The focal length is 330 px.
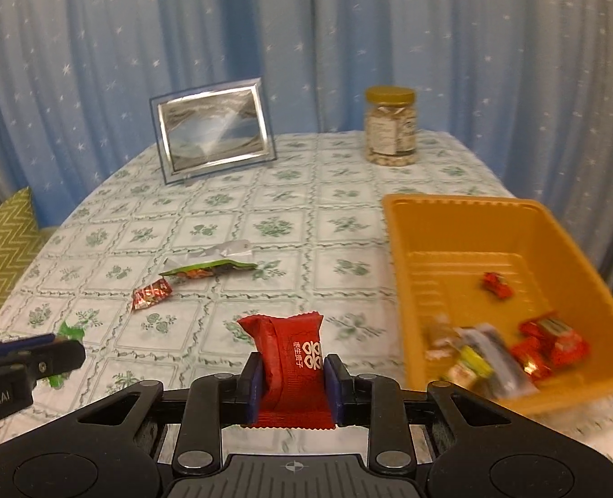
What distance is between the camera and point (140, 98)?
805mm

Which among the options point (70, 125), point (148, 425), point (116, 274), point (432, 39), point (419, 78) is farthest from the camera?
point (70, 125)

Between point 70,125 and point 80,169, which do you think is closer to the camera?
point 70,125

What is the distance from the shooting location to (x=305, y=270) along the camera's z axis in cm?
38.5

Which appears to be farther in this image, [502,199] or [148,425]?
[502,199]

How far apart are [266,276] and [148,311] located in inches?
5.56

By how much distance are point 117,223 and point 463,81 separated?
2.946ft

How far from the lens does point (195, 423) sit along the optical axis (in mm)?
65

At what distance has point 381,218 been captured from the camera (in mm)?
458

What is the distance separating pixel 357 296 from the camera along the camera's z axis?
34.4 cm

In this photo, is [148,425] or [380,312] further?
[380,312]

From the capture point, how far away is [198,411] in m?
0.07

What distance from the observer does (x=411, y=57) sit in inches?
28.42

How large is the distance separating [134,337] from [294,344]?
255mm

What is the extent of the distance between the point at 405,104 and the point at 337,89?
29.1cm

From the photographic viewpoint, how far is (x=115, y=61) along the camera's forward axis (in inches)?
28.88

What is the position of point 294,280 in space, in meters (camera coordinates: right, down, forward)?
(-0.013, 0.035, 0.370)

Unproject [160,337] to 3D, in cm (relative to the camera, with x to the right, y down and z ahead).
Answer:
(-14.9, 8.7, 31.4)

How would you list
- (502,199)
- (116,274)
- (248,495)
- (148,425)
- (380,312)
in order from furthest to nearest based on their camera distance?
(116,274) > (502,199) > (380,312) > (148,425) > (248,495)

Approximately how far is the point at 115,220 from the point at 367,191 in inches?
16.84

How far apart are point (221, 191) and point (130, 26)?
610mm

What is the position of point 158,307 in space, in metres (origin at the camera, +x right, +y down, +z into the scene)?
(-0.165, 0.063, 0.350)

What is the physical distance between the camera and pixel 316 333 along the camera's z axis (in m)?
0.14
